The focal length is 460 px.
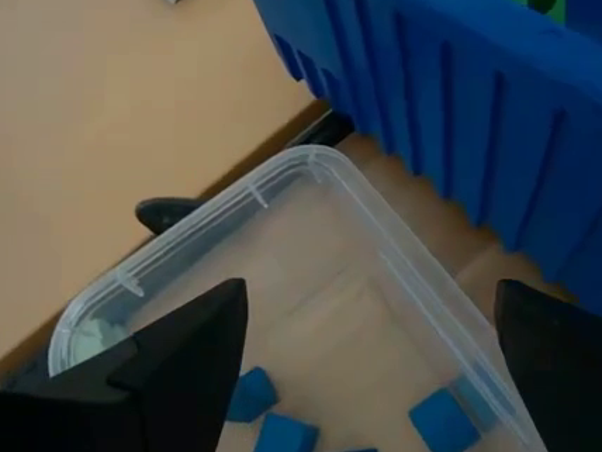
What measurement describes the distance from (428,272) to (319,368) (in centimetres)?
17.6

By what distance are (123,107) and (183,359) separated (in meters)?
0.56

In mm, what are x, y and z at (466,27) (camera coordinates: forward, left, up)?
(163, -61, 74)

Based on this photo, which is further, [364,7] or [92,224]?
[92,224]

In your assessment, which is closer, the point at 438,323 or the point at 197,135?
the point at 438,323

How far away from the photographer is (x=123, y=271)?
254 millimetres

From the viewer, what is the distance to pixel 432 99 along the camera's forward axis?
236 mm

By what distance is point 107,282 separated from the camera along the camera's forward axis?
0.26m

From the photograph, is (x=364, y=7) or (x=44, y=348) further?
(x=44, y=348)

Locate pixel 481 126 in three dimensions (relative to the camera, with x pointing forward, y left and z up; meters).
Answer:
(0.211, -0.087, 0.048)

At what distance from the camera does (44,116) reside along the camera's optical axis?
2.044 feet

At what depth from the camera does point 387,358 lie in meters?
0.33

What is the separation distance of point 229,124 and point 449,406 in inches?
13.82

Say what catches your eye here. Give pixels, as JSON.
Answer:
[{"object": "clear tub", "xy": [303, 169]}]

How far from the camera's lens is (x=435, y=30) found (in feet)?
0.60

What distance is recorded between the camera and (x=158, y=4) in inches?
25.81

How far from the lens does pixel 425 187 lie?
1.237 feet

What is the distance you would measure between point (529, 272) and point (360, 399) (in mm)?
152
